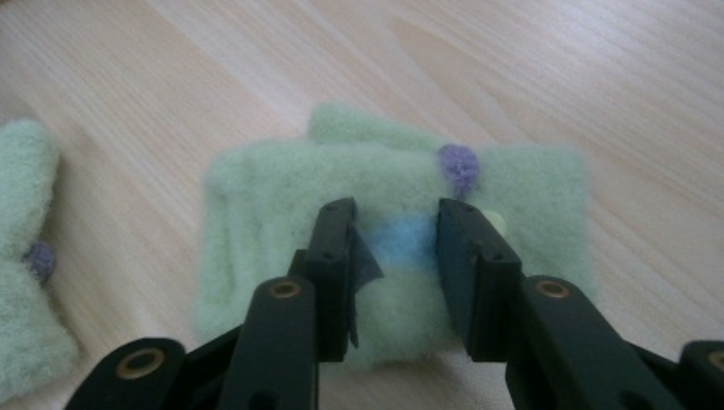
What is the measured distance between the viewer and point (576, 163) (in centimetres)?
12.3

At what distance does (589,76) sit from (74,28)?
0.709ft

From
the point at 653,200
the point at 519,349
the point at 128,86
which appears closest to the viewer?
the point at 519,349

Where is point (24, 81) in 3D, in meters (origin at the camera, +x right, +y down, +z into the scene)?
(-0.138, -0.051, 0.152)

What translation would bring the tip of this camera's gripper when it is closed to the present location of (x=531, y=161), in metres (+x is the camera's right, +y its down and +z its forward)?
(0.047, -0.021, 0.009)

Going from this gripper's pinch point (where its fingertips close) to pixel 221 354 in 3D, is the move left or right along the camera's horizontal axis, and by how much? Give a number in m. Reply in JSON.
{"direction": "left", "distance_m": 0.032}

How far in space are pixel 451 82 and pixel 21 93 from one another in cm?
17.3

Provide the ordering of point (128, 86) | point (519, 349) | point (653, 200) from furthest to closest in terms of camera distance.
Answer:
point (128, 86) > point (653, 200) > point (519, 349)

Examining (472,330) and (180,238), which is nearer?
(472,330)

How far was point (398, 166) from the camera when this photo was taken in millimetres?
95

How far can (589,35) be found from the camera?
0.489 feet

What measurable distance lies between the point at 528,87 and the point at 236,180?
112mm

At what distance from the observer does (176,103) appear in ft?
0.475

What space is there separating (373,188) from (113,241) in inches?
3.74

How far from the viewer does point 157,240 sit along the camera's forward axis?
0.411ft

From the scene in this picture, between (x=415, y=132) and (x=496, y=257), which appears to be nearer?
(x=496, y=257)

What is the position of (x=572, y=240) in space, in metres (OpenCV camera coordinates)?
(0.057, 0.010, 0.100)

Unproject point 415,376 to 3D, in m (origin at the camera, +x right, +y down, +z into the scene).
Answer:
(0.016, 0.049, 0.106)

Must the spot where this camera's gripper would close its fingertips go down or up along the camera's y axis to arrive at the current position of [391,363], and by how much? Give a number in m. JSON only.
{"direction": "down", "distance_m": 0.039}

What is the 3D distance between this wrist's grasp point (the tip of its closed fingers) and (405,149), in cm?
2.9

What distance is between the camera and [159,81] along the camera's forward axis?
0.149m

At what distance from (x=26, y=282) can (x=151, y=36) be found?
108 mm

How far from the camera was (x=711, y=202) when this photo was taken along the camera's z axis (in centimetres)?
12.3

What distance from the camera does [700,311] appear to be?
111 millimetres

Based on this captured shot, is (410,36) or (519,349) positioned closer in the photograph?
(519,349)

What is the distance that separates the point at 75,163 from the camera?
13.7 centimetres

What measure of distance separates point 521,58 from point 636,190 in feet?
0.211
